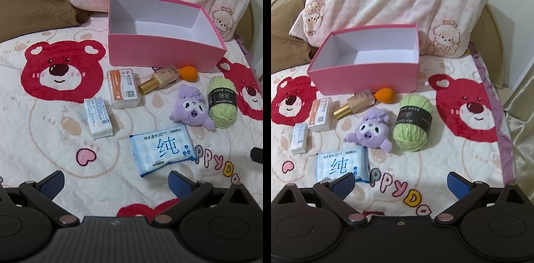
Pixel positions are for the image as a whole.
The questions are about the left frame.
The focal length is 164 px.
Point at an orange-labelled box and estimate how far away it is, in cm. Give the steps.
Location: (124, 89)
Edge pixels: (109, 91), (137, 86)
Apparent size = √((137 − 109)² + (91 − 86)²) = 28 px
True size ≈ 4.8 cm
Depth = focal length × true size / apparent size = 164 × 4.8 / 28 = 28.1 cm
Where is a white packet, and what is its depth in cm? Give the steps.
Location: (98, 117)
Edge pixels: (92, 99), (103, 137)
Apparent size = √((103 − 92)² + (137 − 99)²) = 40 px
True size ≈ 6.9 cm
Depth = focal length × true size / apparent size = 164 × 6.9 / 40 = 28.3 cm
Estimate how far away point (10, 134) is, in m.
0.294
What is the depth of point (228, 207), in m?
0.057
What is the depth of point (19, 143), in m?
0.291
